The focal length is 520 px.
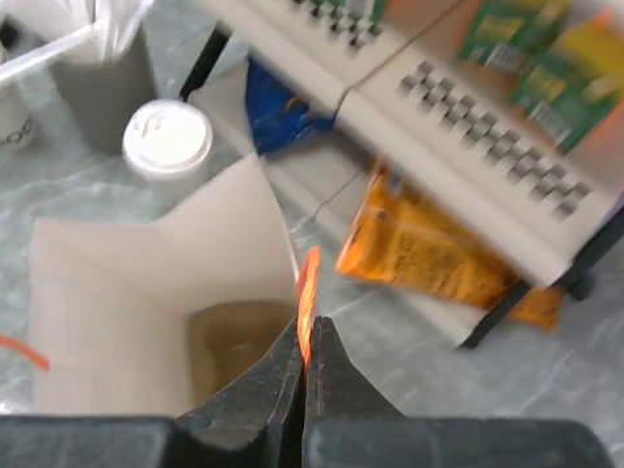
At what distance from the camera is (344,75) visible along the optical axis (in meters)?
0.452

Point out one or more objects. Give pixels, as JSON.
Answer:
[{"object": "paper bag", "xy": [138, 279]}]

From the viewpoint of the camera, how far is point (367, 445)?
0.032 m

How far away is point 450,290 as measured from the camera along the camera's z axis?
56.5 centimetres

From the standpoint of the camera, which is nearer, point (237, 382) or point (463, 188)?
point (237, 382)

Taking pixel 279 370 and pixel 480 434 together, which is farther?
pixel 279 370

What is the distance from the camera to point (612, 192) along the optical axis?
427 millimetres

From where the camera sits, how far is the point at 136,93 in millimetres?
594

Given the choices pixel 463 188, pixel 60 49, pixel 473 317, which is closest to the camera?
pixel 463 188

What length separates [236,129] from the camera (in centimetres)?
65.9

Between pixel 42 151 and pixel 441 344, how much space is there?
1.769 feet

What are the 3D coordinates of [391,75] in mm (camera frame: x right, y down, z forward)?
(70, -139, 458)

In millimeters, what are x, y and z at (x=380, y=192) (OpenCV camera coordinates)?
(77, -46, 580)

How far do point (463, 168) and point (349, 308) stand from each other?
0.792 ft

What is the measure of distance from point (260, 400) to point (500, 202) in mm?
367

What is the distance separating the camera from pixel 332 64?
456mm

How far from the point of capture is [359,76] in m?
0.453

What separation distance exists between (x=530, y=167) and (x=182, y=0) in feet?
1.936
